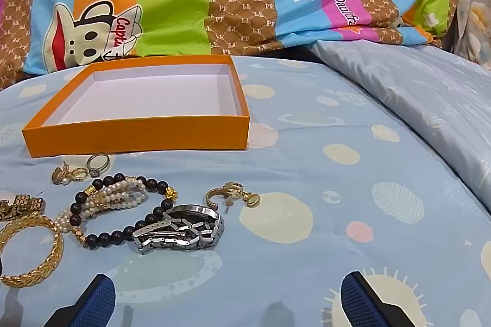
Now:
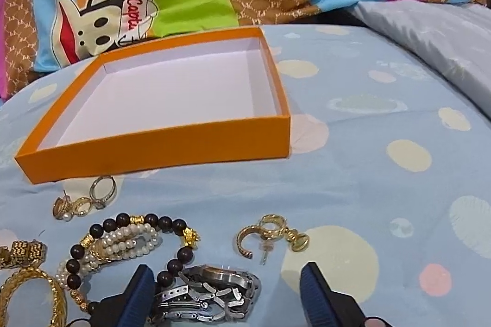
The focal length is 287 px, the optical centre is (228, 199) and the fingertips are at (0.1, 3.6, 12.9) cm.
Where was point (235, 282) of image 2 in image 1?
[207, 214]
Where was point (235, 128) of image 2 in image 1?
[206, 122]
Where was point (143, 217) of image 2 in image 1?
[135, 178]
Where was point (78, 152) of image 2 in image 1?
[77, 132]
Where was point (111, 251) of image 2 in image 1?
[109, 199]
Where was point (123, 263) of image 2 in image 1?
[115, 212]
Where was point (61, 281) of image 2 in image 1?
[61, 225]
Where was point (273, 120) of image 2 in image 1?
[236, 118]
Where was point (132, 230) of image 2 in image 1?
[129, 182]
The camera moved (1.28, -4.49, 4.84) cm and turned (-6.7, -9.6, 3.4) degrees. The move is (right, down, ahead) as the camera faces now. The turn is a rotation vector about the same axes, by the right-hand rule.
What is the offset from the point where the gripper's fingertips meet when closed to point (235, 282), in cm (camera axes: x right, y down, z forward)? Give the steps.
Same point in image 1: (207, 214)
Lens distortion: small
With the camera's turn undone = (207, 214) rotated by (6.7, 9.6, -3.4) degrees = (255, 180)
Disparity in y = 180 - 282 = -102 px
Pixels from centre = 180 - 199 = -19 px
Depth = (focal length * move down - pixels from centre * move ahead) / disparity = (287 * (-4.49) - (-19) * 4.84) / (-102) = (-1288.63 - (-91.96)) / (-102) = -1196.67 / (-102) = 11.7 cm
Right of the camera = (x - centre x) * depth / focal length = (235 - 228) * 11.7 / 287 = 0.3 cm
Down from the camera = (y - centre y) * depth / focal length = (282 - 199) * 11.7 / 287 = 3.4 cm
Offset = (right, down, depth) - fingertips = (0.3, 3.4, 11.7) - (0.1, 3.6, 12.9) = (0.2, -0.2, -1.2) cm
Is that point where the fingertips would close? yes
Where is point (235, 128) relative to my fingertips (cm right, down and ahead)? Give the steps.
Same point in image 1: (206, 122)
Lens distortion: small
With the camera's turn undone = (206, 122) rotated by (6.7, 9.6, -3.4) degrees = (249, 85)
Disparity in y = 85 - 128 = -43 px
Pixels from centre = 85 - 199 = -114 px
Depth = (focal length * move down - pixels from centre * move ahead) / disparity = (287 * (-4.49) - (-114) * 4.84) / (-43) = (-1288.63 - (-551.76)) / (-43) = -736.87 / (-43) = 17.1 cm
Right of the camera = (x - centre x) * depth / focal length = (235 - 228) * 17.1 / 287 = 0.4 cm
Down from the camera = (y - centre y) * depth / focal length = (128 - 199) * 17.1 / 287 = -4.2 cm
Offset = (right, down, depth) - fingertips = (0.4, -4.2, 17.1) - (0.1, 3.6, 12.9) = (0.3, -7.8, 4.2) cm
Is that point where the fingertips would close? no
